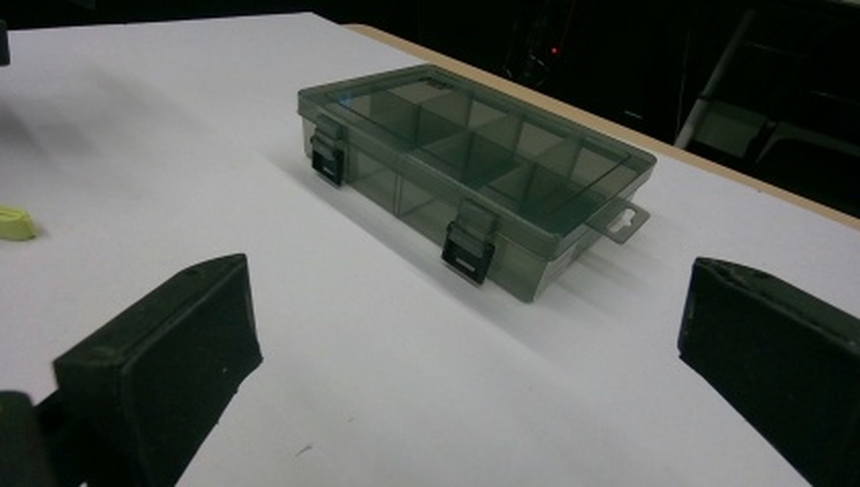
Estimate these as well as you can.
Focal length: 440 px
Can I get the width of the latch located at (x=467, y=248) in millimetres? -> 27
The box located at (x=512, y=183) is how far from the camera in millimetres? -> 253
